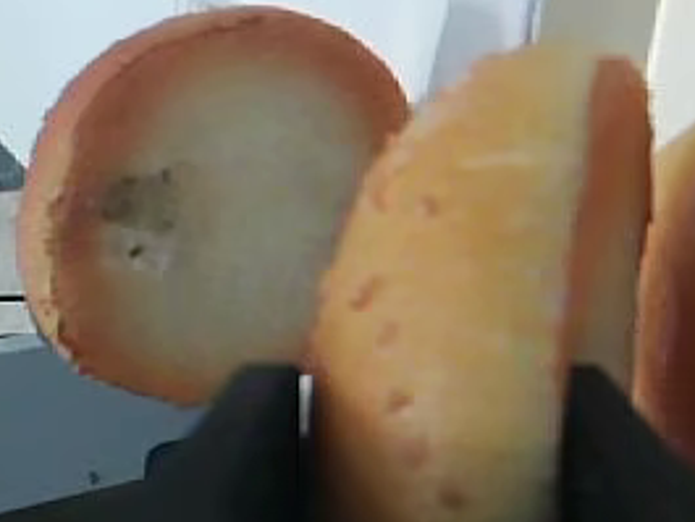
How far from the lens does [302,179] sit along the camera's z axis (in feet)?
0.983

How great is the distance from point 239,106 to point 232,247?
0.033 m

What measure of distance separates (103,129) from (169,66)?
1.9 centimetres

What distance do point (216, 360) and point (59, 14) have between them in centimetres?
28.9

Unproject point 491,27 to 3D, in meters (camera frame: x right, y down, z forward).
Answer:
(0.030, -0.048, 0.262)

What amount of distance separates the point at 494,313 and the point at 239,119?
0.188m

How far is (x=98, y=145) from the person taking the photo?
27.0cm

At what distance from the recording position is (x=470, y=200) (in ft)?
0.364

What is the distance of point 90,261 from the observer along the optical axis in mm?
278

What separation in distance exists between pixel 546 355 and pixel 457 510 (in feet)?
0.047

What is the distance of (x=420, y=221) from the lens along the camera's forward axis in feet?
0.366

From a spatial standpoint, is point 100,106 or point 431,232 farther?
point 100,106

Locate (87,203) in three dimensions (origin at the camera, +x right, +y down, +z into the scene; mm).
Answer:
(-55, -12, 273)

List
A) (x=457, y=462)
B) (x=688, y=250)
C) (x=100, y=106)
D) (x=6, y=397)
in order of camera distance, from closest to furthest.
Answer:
(x=457, y=462)
(x=688, y=250)
(x=100, y=106)
(x=6, y=397)

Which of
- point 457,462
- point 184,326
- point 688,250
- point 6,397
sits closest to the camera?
point 457,462

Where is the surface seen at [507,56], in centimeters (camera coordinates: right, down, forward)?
(1.6, -2.0, 12.6)

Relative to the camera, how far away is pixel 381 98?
30.3 cm

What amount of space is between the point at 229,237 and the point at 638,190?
0.547ft

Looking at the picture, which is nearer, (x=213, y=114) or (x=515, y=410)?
(x=515, y=410)

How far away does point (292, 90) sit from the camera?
28.9 cm

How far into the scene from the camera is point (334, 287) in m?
0.118

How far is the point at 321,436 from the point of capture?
0.365 feet

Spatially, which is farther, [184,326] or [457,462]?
[184,326]
